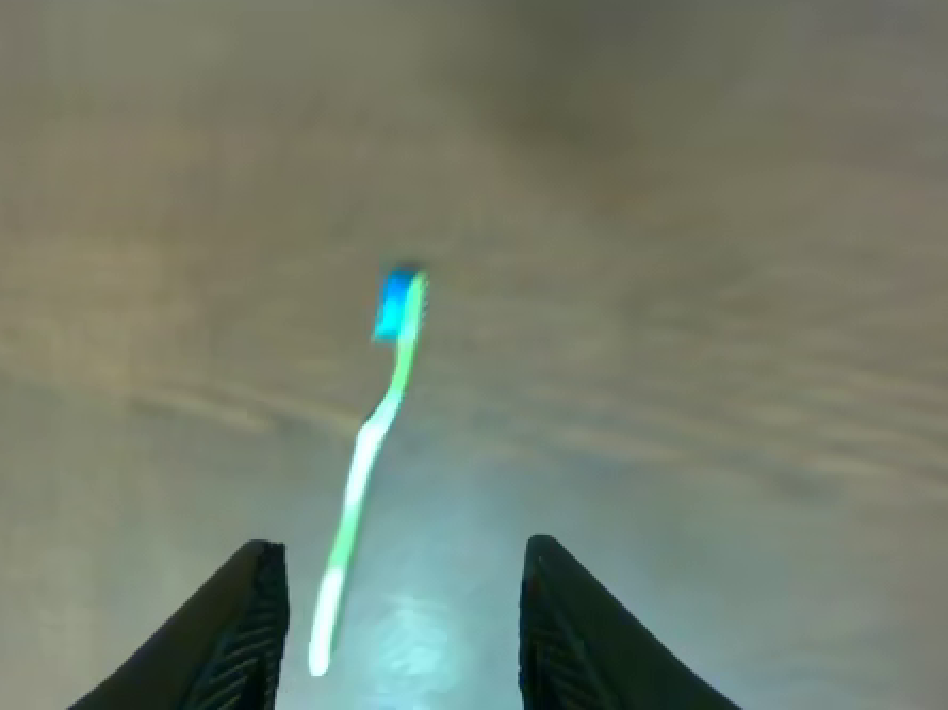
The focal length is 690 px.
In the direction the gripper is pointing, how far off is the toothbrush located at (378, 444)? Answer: 18.8 cm
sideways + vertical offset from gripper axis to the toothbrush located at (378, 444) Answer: 0.3 cm to the left and 11.4 cm down
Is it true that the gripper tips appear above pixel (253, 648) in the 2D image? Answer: yes
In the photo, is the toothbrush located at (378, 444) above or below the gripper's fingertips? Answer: above
